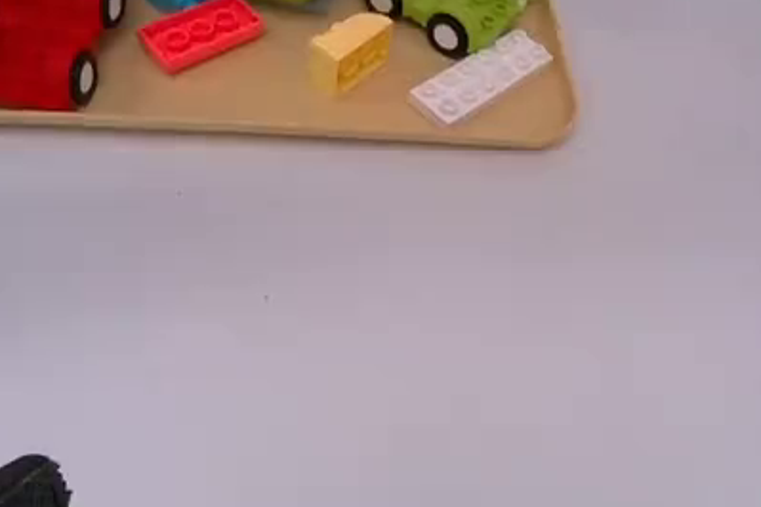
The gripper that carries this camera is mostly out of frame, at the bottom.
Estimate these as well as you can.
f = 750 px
What's the forward offset of the tray near x=269, y=115 from the fingertips along the tool axis? Answer in meters. Answer: 0.329 m
From the jaws, how far left or right is the tray near x=269, y=115? Answer in meters. Answer: left: 0.087 m
